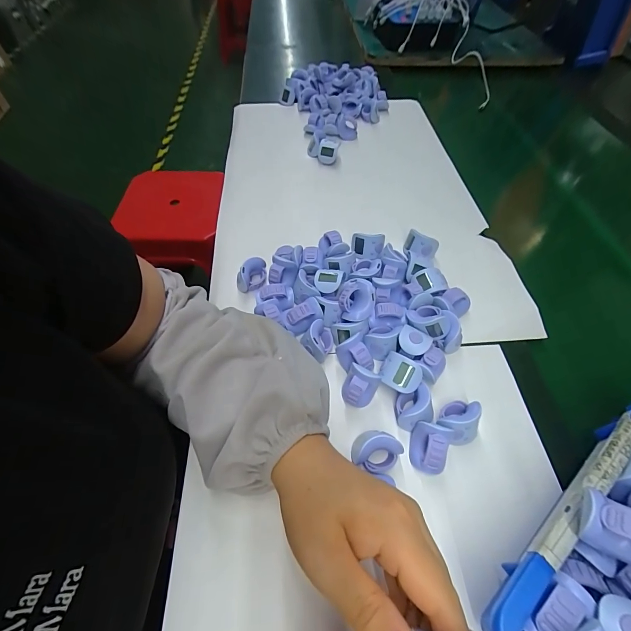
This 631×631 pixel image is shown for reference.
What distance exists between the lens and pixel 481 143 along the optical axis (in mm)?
964

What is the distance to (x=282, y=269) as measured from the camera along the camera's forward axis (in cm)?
35.7

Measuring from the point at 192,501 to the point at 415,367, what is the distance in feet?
0.707

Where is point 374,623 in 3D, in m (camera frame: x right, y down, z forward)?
(0.026, 0.137, 0.144)

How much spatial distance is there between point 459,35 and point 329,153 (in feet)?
1.625

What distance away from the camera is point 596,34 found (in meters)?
0.711

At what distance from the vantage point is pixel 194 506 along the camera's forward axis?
255mm

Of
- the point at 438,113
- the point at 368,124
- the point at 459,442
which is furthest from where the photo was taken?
the point at 438,113

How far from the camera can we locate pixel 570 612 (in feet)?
0.568

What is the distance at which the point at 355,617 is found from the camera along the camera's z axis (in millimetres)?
146

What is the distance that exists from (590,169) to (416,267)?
1457 mm

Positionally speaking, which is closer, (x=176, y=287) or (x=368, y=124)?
(x=176, y=287)

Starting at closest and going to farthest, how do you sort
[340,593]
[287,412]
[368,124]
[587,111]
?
[340,593], [287,412], [368,124], [587,111]

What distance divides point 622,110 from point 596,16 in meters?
0.598

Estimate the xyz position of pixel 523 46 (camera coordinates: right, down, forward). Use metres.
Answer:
(0.535, -0.692, 0.833)

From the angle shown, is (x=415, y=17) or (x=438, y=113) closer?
(x=415, y=17)

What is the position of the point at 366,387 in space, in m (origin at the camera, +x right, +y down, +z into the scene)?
(0.044, 0.063, 0.283)

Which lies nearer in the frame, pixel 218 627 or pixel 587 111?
pixel 218 627

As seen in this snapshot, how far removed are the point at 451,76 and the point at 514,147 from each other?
370 mm

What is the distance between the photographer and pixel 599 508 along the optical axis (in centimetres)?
18.6

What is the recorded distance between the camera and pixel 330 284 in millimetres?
348

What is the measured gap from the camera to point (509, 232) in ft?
5.578

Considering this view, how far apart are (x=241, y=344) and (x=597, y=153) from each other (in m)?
1.639
